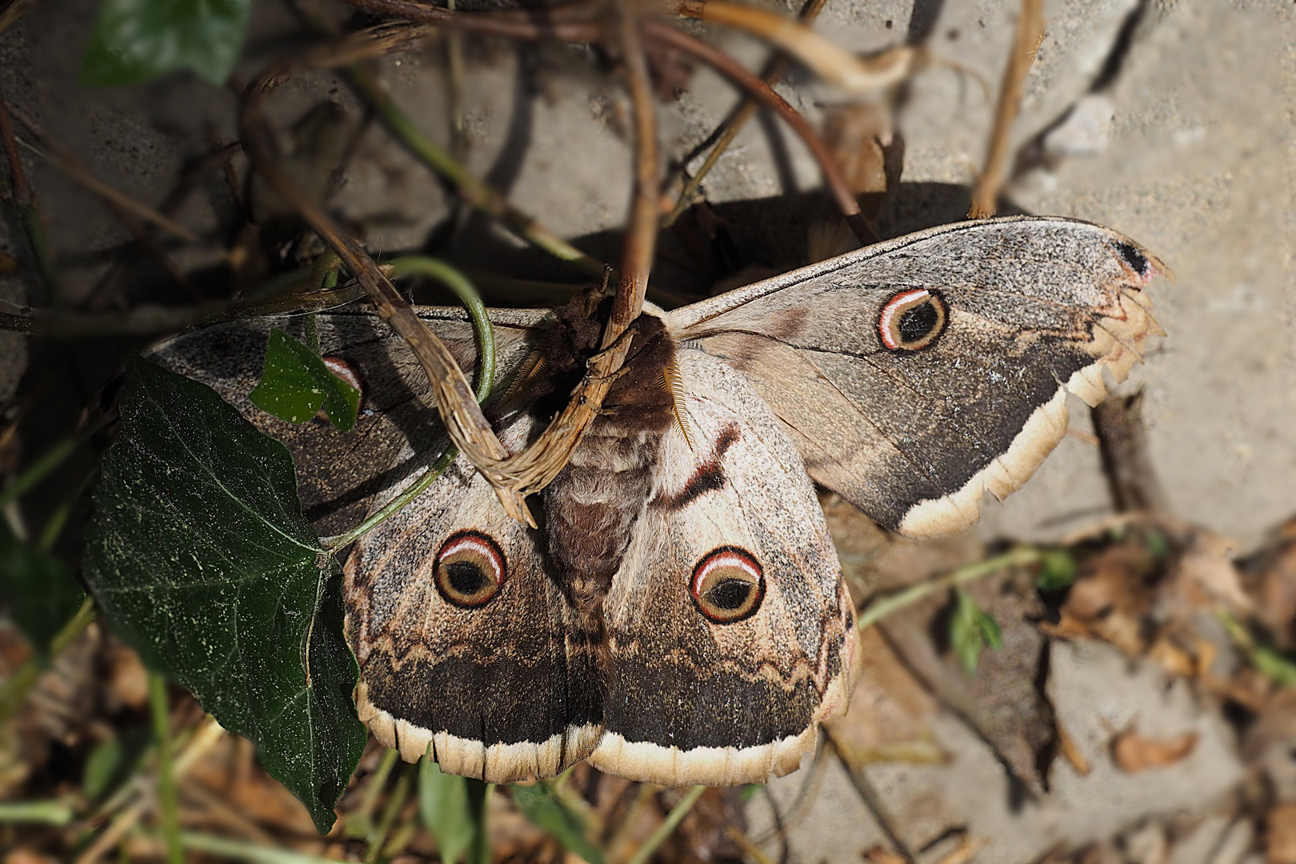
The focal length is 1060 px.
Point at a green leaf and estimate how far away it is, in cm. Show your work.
Location: (225, 579)
Opposite edges: (127, 366), (334, 820)
Apparent span = sqrt((334 - 127)^2 + (820 - 366)^2) = 499 px
Actual span: about 6.2 cm
Distance = focal length * actual span / apparent span = 1060 * 6.2 / 499 = 13.2 cm
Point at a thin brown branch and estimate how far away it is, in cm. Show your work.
Location: (388, 311)
Opposite edges: (244, 105), (532, 525)
Apparent span = sqrt((532 - 244)^2 + (525 - 105)^2) = 509 px
Actual span: about 6.0 cm
Distance = focal length * actual span / apparent span = 1060 * 6.0 / 509 = 12.5 cm
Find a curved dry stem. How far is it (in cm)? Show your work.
Location: (419, 334)
Opposite edges: (330, 47), (582, 435)
Apparent span = sqrt((582 - 330)^2 + (435 - 47)^2) = 463 px
Actual span: about 5.5 cm
Distance = focal length * actual span / apparent span = 1060 * 5.5 / 463 = 12.6 cm
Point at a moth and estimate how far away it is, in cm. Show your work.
Location: (690, 490)
Opposite edges: (347, 630), (1149, 311)
Apparent span = sqrt((1149 - 347)^2 + (630 - 311)^2) = 863 px
Actual span: about 11.9 cm
Distance = focal length * actual span / apparent span = 1060 * 11.9 / 863 = 14.6 cm
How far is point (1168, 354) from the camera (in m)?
0.181
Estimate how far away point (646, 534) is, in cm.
15.1
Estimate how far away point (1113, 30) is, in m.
0.165
